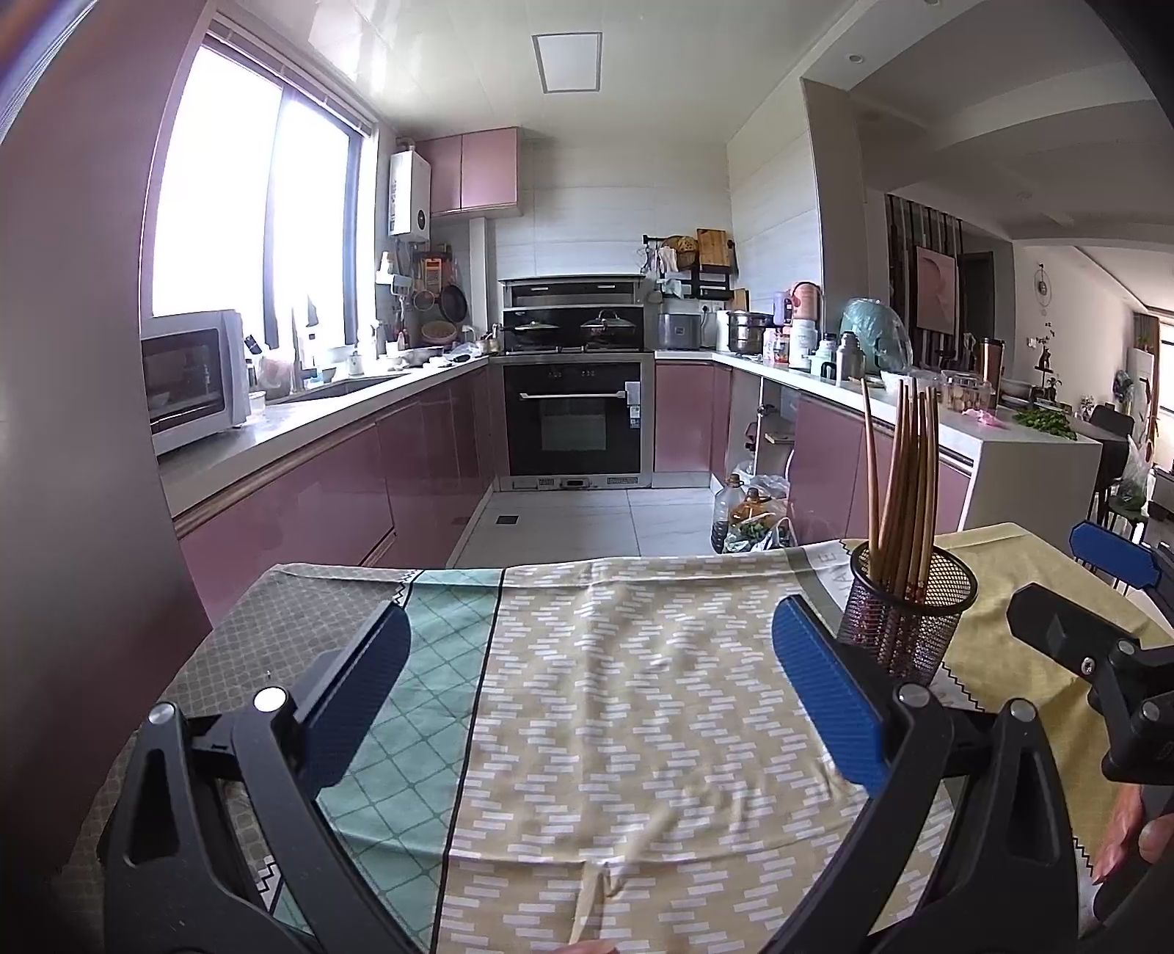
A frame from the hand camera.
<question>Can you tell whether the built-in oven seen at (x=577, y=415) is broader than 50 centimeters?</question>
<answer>Yes</answer>
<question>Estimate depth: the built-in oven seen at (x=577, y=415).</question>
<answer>249.6 centimeters from the camera.</answer>
